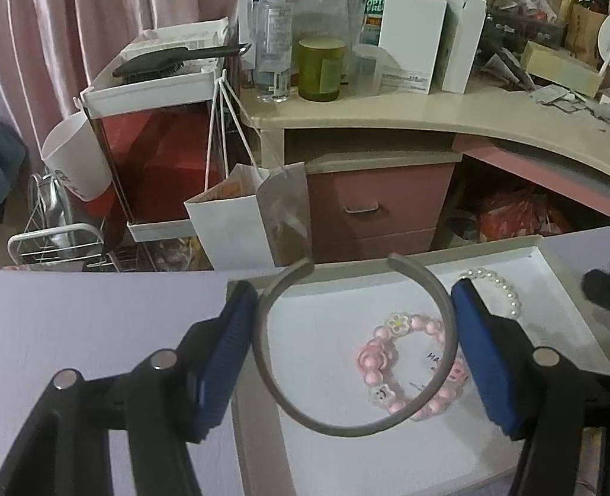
> depth of the cluttered curved desk located at x=417, y=112
Answer in mm. A rough figure will do.
557 mm
> Tell me if pixel x=177, y=11 is farther away than the shallow white-lined box located at x=251, y=463.
Yes
> How much farther than pixel x=314, y=473 is pixel x=106, y=225 from the camera? Answer in mm. A rough figure will do.
398 mm
> how far between the cluttered curved desk located at x=417, y=112 and the lilac table located at x=61, y=330
Answer in mm. A rough figure will do.
584 mm
> Check which of the lilac table located at x=61, y=330 and the paper bag located at x=251, y=218 is farther from the camera.
The paper bag
